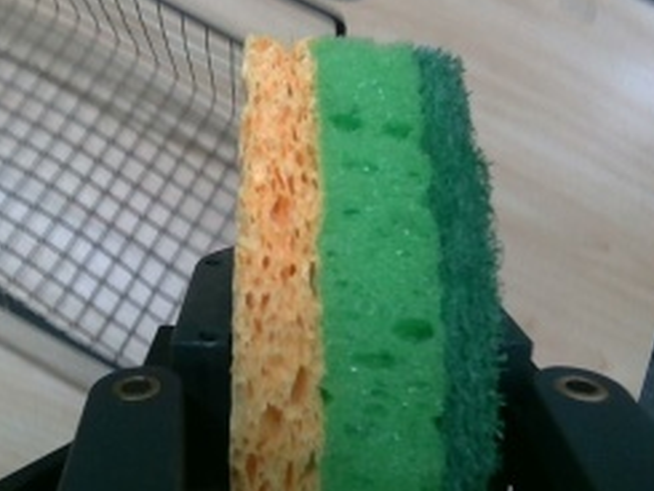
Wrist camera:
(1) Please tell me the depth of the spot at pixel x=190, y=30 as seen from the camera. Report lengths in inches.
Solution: roughly 13.1in
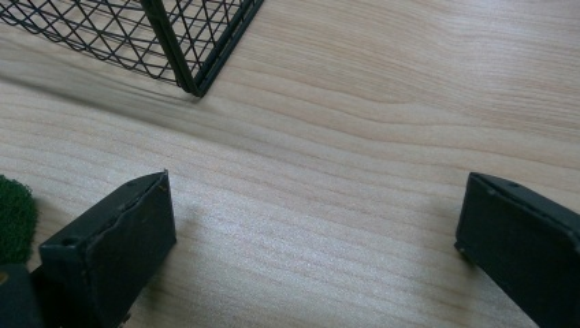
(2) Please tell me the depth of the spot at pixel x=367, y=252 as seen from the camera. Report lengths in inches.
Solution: roughly 3.7in
